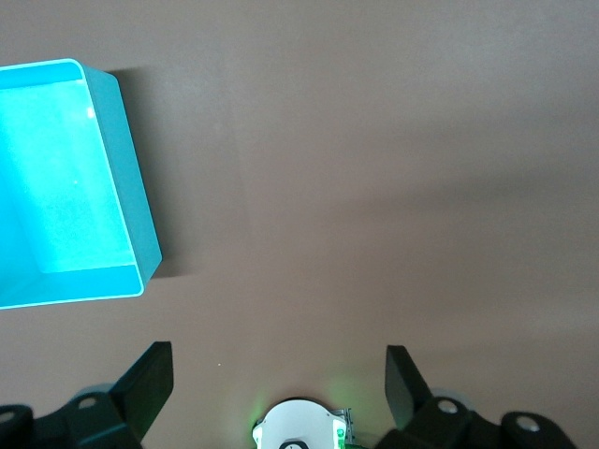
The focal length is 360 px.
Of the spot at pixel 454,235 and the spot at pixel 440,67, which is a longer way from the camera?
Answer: spot at pixel 454,235
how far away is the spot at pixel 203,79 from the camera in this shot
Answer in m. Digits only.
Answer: 0.523
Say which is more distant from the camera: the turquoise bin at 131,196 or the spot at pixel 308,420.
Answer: spot at pixel 308,420
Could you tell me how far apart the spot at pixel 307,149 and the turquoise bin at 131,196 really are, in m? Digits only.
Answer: 0.270
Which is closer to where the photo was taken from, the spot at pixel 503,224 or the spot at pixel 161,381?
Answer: spot at pixel 161,381
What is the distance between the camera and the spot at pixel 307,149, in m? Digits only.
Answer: 0.554
